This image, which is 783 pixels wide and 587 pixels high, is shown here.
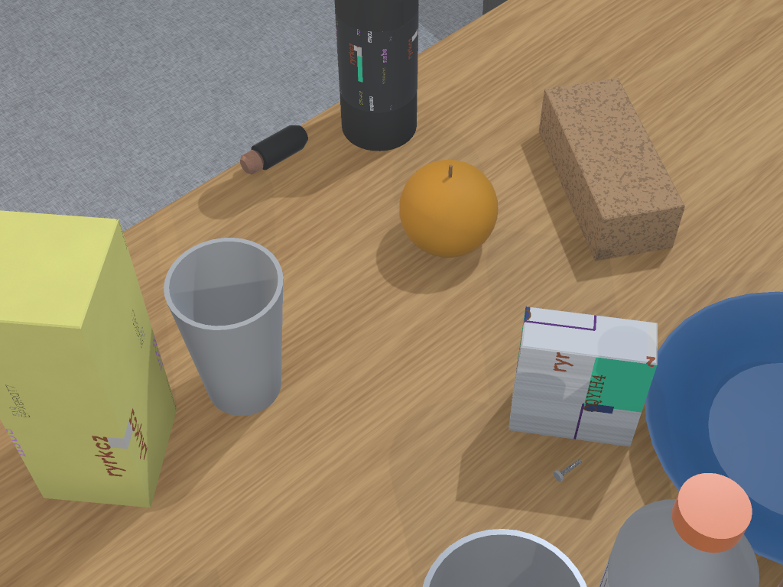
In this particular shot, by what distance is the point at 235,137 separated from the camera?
6.742 feet

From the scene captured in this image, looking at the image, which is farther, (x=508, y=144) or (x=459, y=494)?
(x=508, y=144)

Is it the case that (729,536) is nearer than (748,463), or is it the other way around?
(729,536)

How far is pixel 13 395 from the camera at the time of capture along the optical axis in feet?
1.84

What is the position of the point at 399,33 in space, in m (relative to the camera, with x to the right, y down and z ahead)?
(0.006, -0.183, 0.757)

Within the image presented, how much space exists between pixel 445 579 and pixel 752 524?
20.6 centimetres

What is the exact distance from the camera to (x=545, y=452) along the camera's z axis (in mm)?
673

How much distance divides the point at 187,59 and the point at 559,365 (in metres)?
1.74

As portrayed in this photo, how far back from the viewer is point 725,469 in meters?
0.66

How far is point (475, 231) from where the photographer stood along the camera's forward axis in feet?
2.41

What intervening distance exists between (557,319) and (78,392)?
0.883 ft

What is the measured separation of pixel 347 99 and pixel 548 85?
181mm

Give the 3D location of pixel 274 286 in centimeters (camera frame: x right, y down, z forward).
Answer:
(-7.0, -0.4, 64.3)

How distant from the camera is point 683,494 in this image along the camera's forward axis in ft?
1.46

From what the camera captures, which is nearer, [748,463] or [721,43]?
[748,463]

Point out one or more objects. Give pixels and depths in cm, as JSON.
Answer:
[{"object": "plug", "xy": [274, 149], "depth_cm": 81.7}]

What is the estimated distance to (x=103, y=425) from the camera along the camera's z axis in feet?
1.89

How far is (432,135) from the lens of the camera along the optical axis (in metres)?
0.85
